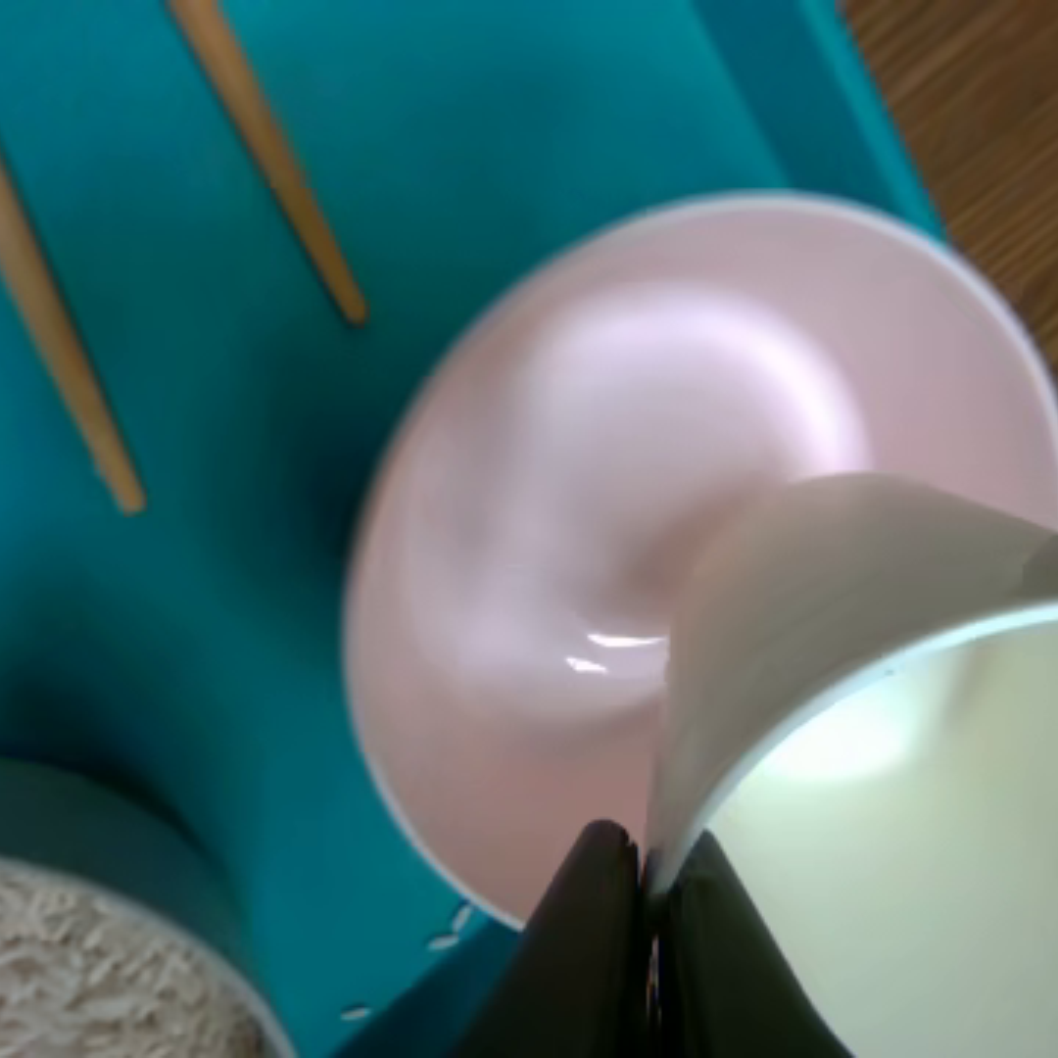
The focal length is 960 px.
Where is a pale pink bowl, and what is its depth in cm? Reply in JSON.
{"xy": [759, 342], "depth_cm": 16.0}
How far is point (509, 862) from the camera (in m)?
0.146
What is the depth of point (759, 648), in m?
0.105
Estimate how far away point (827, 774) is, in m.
0.157
